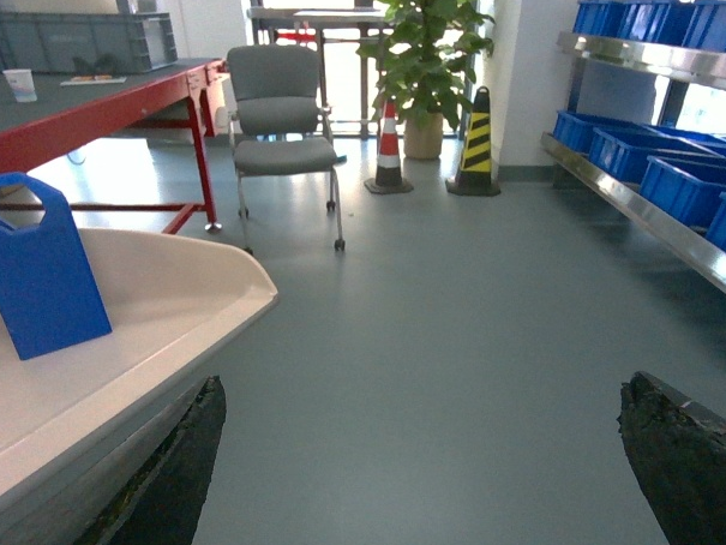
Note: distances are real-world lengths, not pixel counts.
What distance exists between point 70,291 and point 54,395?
61 mm

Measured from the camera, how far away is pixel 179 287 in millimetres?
305

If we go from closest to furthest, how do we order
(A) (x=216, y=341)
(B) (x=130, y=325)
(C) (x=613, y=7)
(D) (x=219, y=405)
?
(D) (x=219, y=405) → (A) (x=216, y=341) → (B) (x=130, y=325) → (C) (x=613, y=7)

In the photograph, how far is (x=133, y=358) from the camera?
0.258m

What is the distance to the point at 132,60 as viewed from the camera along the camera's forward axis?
2.091m

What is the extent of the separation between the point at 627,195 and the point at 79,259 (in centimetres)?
244.2

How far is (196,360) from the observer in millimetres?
244

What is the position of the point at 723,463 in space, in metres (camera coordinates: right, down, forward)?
(0.055, 0.029, 0.071)

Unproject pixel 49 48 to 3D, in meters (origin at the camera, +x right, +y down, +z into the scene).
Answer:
(-1.337, -0.958, 2.080)

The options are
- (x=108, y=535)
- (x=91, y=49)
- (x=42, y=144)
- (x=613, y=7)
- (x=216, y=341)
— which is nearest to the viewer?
(x=108, y=535)

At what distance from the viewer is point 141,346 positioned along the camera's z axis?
0.268 metres

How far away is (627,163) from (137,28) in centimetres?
230.7

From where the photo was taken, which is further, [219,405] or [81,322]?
[81,322]

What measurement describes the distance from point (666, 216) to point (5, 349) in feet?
7.330

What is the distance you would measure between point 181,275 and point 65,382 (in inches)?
3.54

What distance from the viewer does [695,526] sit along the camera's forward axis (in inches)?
2.94

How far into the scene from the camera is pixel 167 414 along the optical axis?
0.087m

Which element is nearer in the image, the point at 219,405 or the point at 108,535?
the point at 108,535

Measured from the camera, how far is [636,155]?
225.1cm

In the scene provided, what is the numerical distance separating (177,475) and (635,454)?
0.085 metres

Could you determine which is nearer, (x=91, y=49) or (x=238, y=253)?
(x=238, y=253)

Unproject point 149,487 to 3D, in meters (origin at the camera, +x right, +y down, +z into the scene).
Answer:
(-0.033, 0.033, 0.073)

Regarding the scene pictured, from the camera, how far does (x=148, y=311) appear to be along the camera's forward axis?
29.9cm
